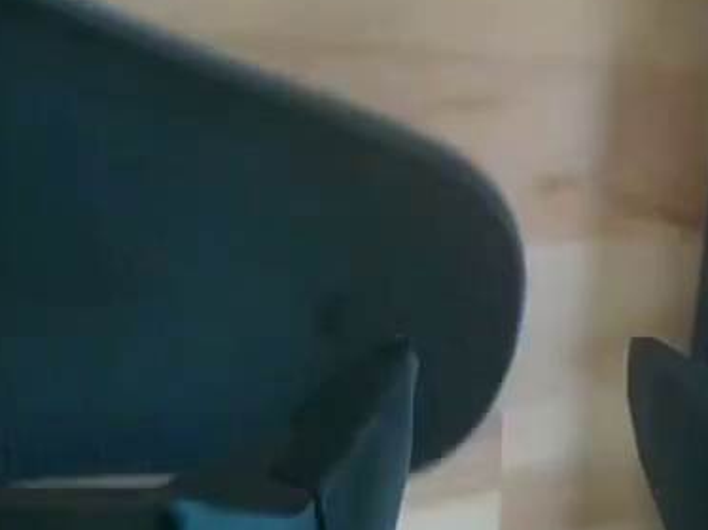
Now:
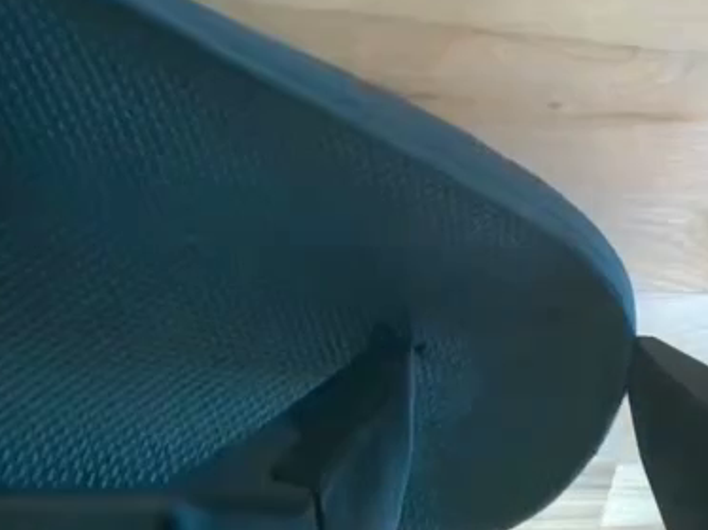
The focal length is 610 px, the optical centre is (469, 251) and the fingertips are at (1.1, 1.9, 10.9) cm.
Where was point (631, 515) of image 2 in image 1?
[523, 459]
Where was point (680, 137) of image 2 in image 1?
[502, 120]
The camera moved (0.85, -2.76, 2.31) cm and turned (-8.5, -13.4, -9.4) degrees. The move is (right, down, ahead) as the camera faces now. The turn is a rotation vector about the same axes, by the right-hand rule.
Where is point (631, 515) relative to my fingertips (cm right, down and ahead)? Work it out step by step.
Match in image 1: (523, 459)
Lens distortion: small
Without the rotation = (523, 459) rotated by (8.5, 13.4, 9.4) degrees = (639, 386)
Parallax in y = 386 - 515 = -129 px
Pixels from centre = 386 - 251 = 135 px
Depth = (focal length * move down - pixels from centre * move ahead) / parallax = (610 * (-2.76) - 135 * 2.31) / (-129) = (-1683.6 - 311.85) / (-129) = -1995.45 / (-129) = 15.5 cm
Right of the camera = (x - centre x) * depth / focal length = (631 - 469) * 15.5 / 610 = 4.1 cm
Down from the camera = (y - centre y) * depth / focal length = (515 - 251) * 15.5 / 610 = 6.7 cm
From the fingertips = (right, down, depth) - fingertips = (4.1, 6.7, 15.5) - (1.1, 1.9, 10.9) = (3.0, 4.8, 4.6) cm
Between the fingers? no
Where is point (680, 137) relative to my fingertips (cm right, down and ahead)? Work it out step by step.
Match in image 1: (502, 120)
Lens distortion: small
Without the rotation = (502, 120) rotated by (8.5, 13.4, 9.4) degrees = (686, 33)
Parallax in y = 33 - 137 = -104 px
Pixels from centre = 33 - 251 = -218 px
Depth = (focal length * move down - pixels from centre * move ahead) / parallax = (610 * (-2.76) - (-218) * 2.31) / (-104) = (-1683.6 - (-503.58)) / (-104) = -1180.02 / (-104) = 11.3 cm
Right of the camera = (x - centre x) * depth / focal length = (680 - 469) * 11.3 / 610 = 3.9 cm
Down from the camera = (y - centre y) * depth / focal length = (137 - 251) * 11.3 / 610 = -2.1 cm
From the fingertips = (right, down, depth) - fingertips = (3.9, -2.1, 11.3) - (1.1, 1.9, 10.9) = (2.8, -4.0, 0.4) cm
Between the fingers? no
